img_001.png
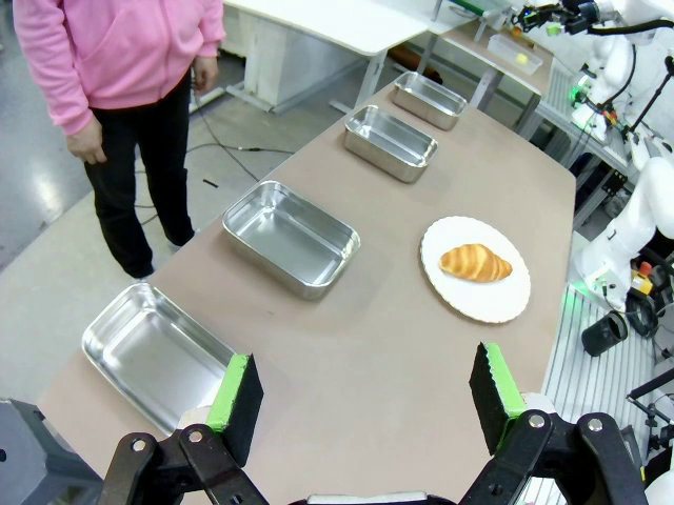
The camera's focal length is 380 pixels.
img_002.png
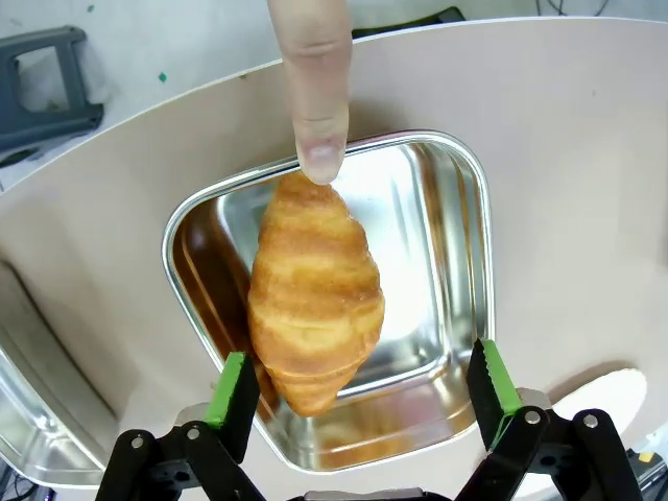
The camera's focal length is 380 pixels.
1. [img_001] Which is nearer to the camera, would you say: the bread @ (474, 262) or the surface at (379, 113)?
The bread @ (474, 262).
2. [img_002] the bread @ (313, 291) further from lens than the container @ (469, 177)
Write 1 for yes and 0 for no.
1
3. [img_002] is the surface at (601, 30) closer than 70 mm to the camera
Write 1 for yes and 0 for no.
0
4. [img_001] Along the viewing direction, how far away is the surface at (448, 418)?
489 mm.
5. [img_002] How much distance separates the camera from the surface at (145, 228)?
182 mm.
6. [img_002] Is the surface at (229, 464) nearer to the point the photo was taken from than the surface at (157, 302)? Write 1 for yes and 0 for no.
1
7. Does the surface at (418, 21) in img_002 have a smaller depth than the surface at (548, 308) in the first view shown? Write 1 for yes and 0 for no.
0
